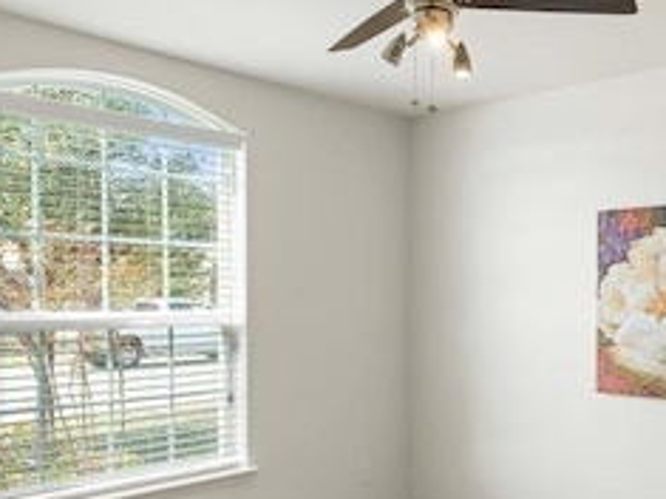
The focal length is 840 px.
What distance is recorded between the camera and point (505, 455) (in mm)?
4395

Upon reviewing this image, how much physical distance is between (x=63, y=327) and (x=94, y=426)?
45cm

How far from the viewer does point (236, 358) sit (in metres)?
4.32

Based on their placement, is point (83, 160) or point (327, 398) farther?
point (327, 398)

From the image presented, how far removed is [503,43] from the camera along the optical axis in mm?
3633

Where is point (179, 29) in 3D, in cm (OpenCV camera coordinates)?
(-57, -84, 374)

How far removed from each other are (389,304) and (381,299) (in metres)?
0.07

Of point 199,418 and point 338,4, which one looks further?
point 199,418

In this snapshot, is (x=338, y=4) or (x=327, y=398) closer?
(x=338, y=4)

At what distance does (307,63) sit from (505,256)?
54.4 inches

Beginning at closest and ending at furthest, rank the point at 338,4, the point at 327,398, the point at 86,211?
the point at 338,4 < the point at 86,211 < the point at 327,398

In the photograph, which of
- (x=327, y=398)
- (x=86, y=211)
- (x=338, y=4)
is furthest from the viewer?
(x=327, y=398)

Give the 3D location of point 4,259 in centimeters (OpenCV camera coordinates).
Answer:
(-125, 7, 366)

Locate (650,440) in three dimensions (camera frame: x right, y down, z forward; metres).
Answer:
(1.49, 0.89, 3.68)

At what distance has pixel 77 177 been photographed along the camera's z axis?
12.7ft

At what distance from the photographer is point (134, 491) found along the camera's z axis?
3.81m

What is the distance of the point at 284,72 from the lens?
168 inches

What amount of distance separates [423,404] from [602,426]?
50.6 inches

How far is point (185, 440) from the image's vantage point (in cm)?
415

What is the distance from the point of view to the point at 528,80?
417 cm

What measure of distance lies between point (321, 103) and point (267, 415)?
166 cm

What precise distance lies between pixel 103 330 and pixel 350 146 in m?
1.69

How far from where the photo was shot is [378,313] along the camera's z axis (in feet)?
16.1
